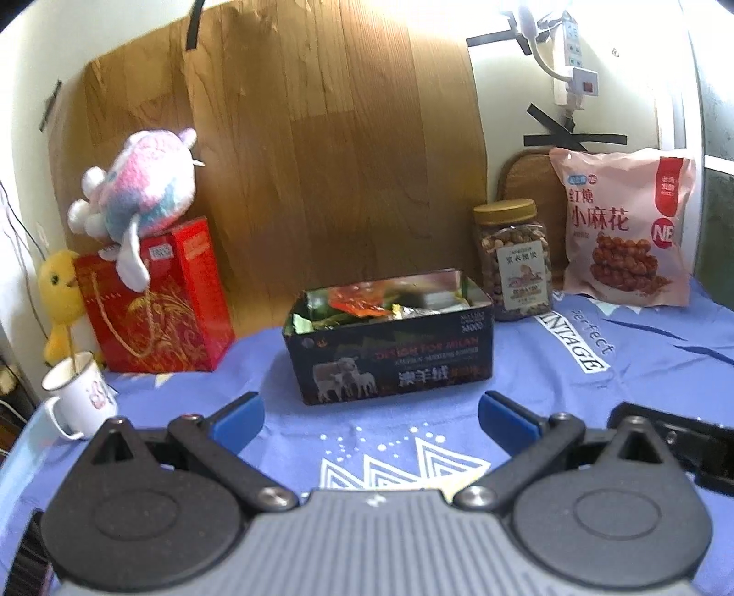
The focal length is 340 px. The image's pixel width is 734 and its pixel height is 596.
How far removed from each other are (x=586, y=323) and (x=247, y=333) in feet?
1.614

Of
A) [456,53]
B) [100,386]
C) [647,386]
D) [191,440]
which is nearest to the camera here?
[191,440]

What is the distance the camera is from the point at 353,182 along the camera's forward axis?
17.65 inches

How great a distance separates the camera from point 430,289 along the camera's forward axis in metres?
0.429

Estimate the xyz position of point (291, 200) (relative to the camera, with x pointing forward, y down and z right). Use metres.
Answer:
(0.456, -0.163, -0.119)

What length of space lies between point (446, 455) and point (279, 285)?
36.3cm

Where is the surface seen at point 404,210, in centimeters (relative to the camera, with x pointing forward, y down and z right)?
(47.2, -15.0, 4.0)

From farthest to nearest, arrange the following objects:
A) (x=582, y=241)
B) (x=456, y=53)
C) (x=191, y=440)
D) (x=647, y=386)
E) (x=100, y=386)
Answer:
(x=582, y=241) → (x=456, y=53) → (x=100, y=386) → (x=647, y=386) → (x=191, y=440)

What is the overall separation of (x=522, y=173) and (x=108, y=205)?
0.568m

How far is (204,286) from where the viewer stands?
0.420 m

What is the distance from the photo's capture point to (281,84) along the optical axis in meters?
0.376

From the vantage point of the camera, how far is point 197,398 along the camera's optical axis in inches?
14.12

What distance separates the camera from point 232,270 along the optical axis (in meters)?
0.496

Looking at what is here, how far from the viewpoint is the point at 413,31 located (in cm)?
34.7

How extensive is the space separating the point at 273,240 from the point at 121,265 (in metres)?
0.226

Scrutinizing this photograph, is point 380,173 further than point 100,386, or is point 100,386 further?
point 380,173

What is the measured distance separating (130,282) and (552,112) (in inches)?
25.29

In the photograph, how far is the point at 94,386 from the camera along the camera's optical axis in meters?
0.305

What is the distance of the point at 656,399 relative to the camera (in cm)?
24.7

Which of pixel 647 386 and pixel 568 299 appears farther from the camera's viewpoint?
pixel 568 299

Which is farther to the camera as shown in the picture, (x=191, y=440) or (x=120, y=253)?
(x=120, y=253)

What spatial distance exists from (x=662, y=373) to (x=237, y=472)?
400 mm

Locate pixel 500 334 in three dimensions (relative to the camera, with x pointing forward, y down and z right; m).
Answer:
(0.416, 0.024, 0.158)
